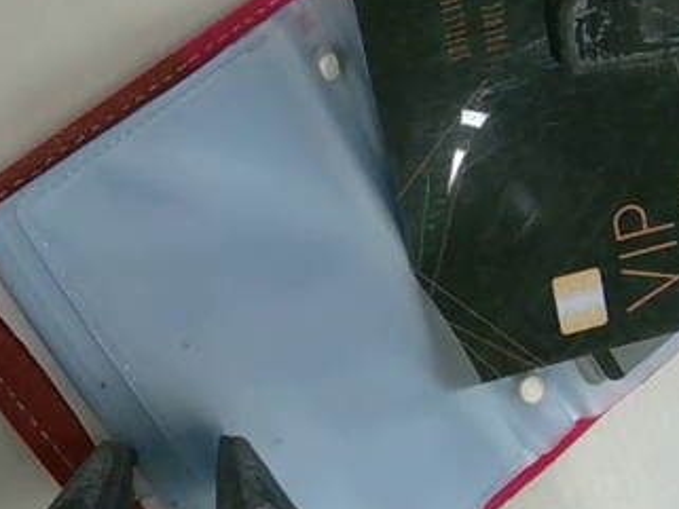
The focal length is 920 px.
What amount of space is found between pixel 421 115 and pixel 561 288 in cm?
4.0

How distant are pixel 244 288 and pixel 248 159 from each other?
0.84 inches

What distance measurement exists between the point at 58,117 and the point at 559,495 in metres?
0.121

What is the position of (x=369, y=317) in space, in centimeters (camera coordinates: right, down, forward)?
(0.5, 1.1, 16.2)

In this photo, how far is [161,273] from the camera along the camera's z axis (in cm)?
14.6

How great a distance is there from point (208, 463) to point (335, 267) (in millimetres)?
40

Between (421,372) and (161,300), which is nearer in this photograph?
(161,300)

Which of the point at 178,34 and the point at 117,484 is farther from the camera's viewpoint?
the point at 178,34

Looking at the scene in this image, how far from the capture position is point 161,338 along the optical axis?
145 millimetres

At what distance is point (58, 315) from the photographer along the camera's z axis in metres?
0.138

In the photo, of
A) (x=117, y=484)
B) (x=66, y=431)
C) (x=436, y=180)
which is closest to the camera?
(x=117, y=484)

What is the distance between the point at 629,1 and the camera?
0.492ft

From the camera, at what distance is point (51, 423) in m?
0.141

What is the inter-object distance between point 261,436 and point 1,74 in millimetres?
73

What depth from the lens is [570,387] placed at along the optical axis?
180 mm

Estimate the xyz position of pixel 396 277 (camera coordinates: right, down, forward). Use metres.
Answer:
(0.009, 0.004, 0.165)

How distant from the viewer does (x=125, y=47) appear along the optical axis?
0.152 m

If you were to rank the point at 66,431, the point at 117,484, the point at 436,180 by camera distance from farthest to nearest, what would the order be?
1. the point at 436,180
2. the point at 66,431
3. the point at 117,484

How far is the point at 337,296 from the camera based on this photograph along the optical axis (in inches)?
6.27

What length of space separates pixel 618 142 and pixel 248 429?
3.11 inches

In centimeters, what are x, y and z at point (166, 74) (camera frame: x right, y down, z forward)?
(-2.9, -3.0, 15.3)

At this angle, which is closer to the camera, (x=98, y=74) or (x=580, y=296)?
(x=98, y=74)

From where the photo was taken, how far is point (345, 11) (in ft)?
0.536
